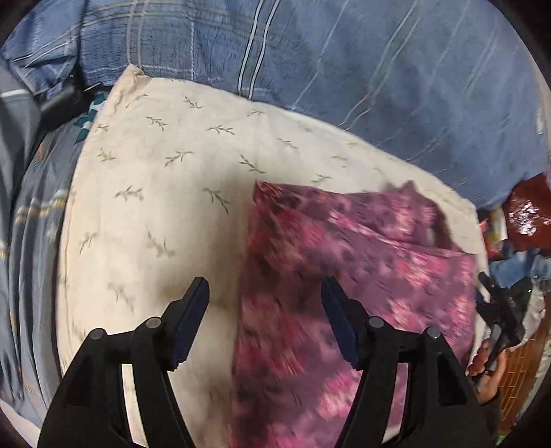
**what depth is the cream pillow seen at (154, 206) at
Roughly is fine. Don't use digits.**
fourteen centimetres

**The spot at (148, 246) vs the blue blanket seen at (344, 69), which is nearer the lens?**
the spot at (148, 246)

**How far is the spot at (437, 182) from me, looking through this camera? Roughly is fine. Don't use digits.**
thirty-one centimetres

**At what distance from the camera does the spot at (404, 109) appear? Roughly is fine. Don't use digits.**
nineteen centimetres

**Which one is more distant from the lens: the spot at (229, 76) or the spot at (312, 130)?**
the spot at (312, 130)

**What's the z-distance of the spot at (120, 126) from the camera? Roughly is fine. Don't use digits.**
fifteen centimetres

